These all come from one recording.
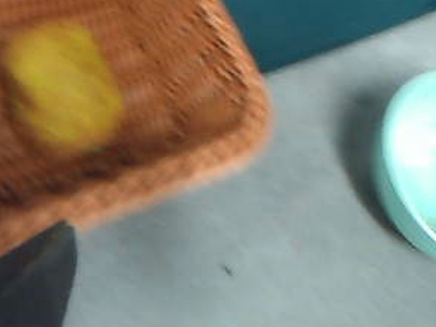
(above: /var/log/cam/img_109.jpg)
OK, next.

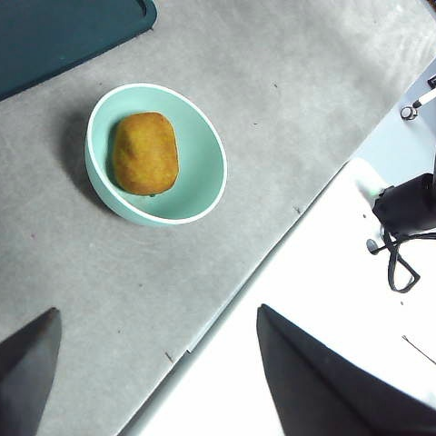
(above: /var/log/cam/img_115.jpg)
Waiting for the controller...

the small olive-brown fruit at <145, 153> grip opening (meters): 0.054
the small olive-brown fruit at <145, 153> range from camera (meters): 0.324
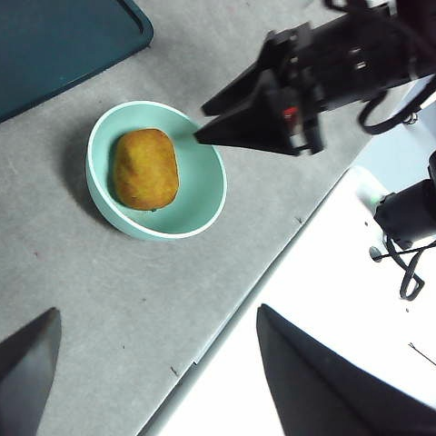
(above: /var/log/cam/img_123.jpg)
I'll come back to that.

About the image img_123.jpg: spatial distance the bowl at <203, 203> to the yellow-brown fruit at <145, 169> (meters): 0.061
